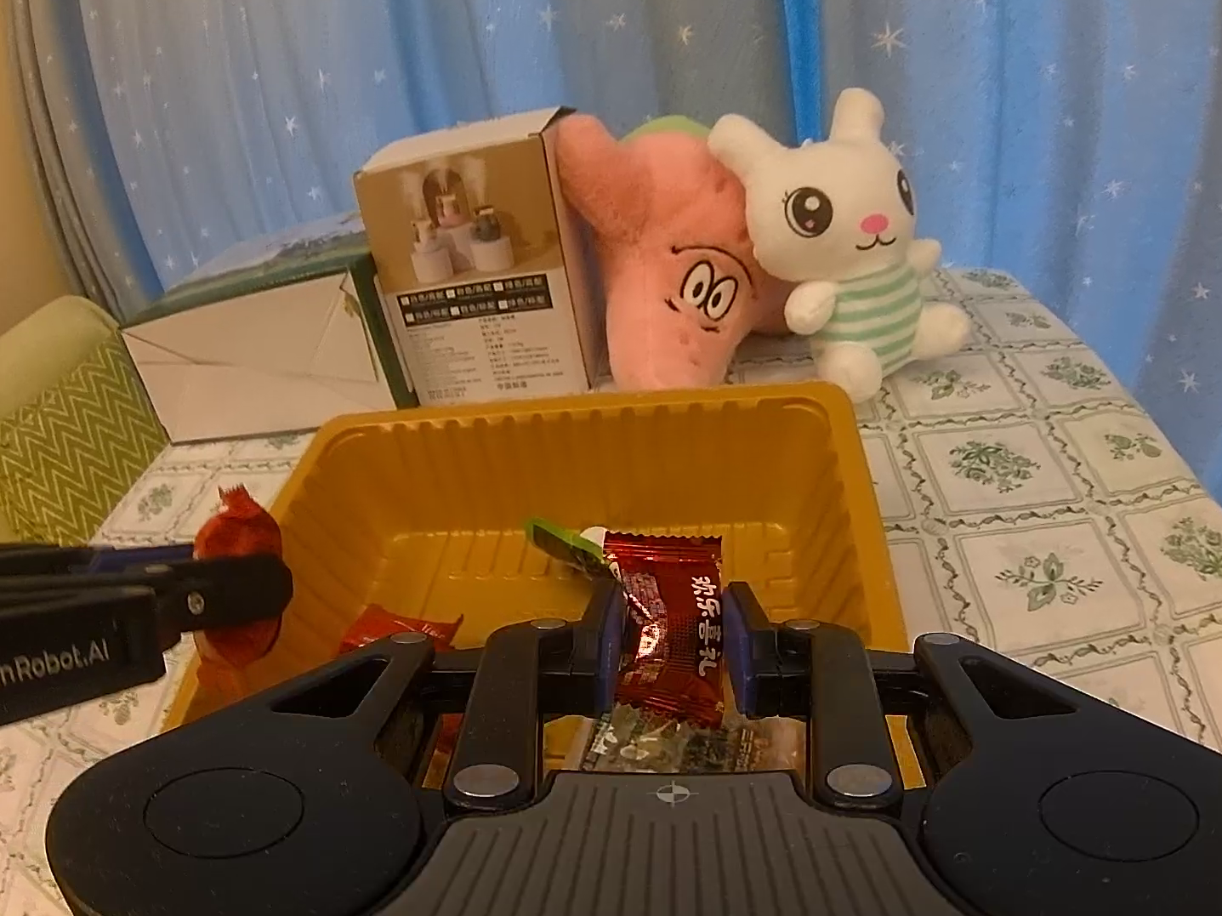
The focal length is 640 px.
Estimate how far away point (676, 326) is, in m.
0.379
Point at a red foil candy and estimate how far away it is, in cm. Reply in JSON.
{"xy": [671, 576], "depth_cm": 14.4}
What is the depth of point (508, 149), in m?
0.344
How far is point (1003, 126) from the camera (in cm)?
48.2
